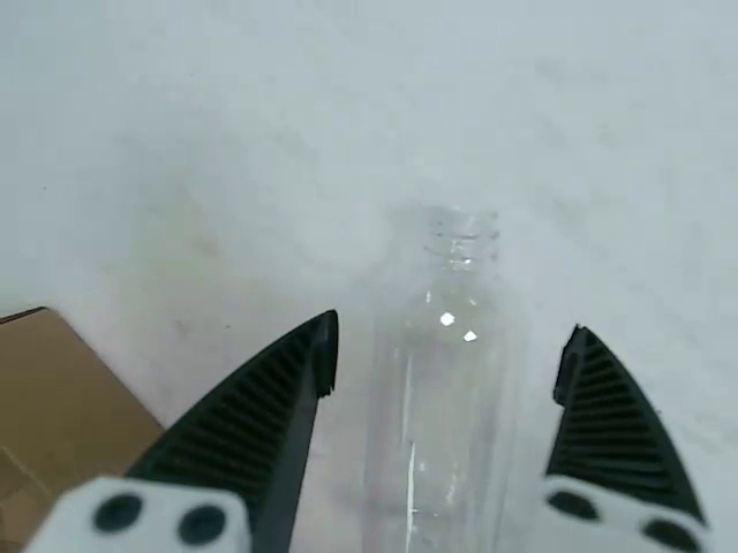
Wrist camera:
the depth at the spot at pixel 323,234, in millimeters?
I'd estimate 181 millimeters.
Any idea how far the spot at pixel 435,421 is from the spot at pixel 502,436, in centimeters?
Approximately 2.3 centimeters.
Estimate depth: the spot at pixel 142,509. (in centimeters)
I'd say 7.2 centimeters.
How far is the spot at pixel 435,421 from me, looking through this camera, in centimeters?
The spot at pixel 435,421 sits about 18.2 centimeters away.
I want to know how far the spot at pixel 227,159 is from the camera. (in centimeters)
Around 18.5 centimeters.
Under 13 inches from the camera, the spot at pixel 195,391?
Yep.
